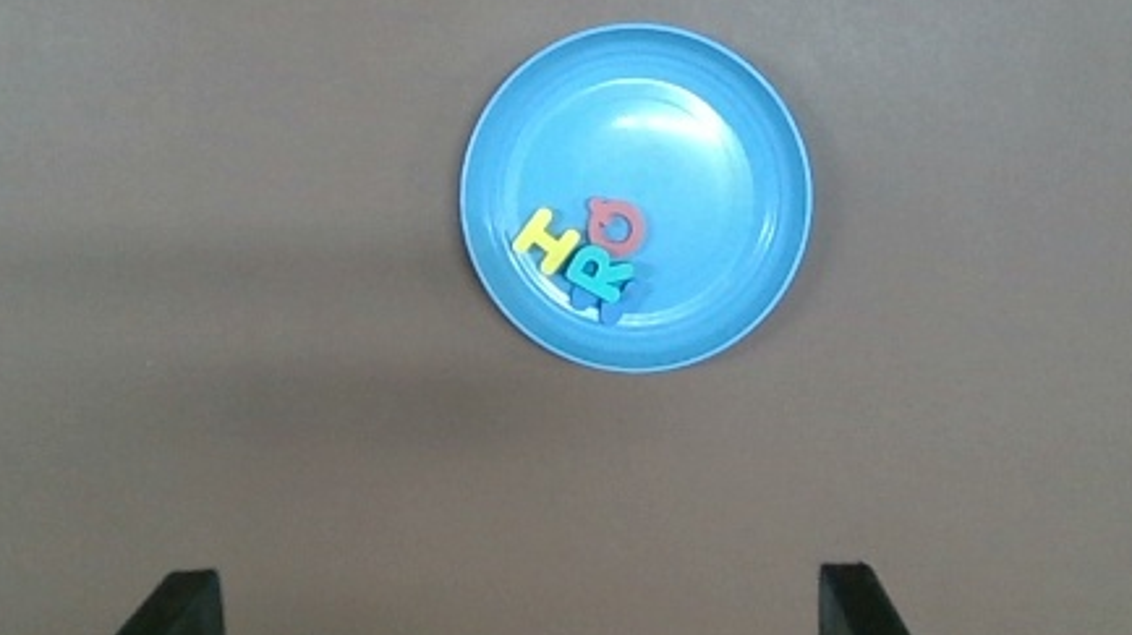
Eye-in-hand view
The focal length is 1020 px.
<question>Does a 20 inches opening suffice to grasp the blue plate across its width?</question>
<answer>yep</answer>
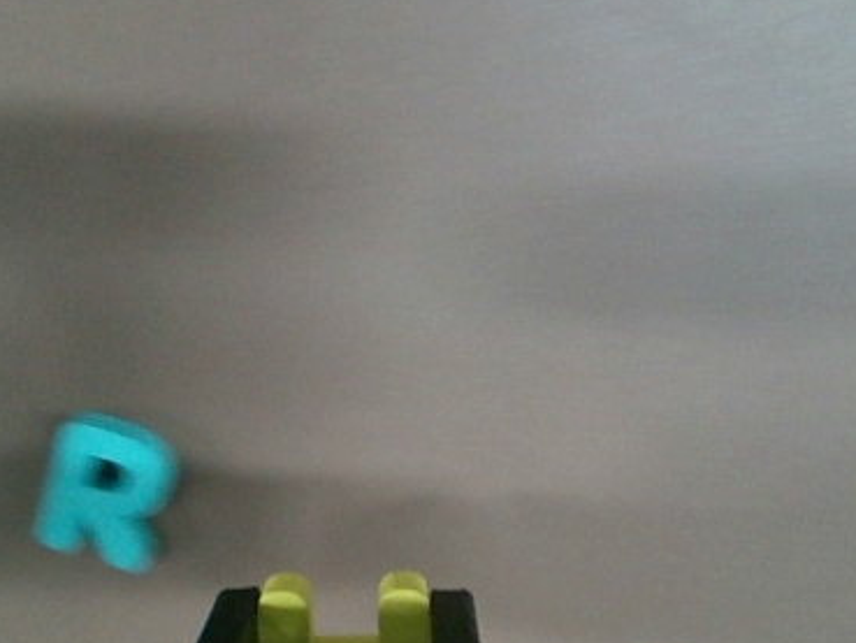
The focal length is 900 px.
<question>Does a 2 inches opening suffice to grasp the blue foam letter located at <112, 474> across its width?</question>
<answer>yep</answer>
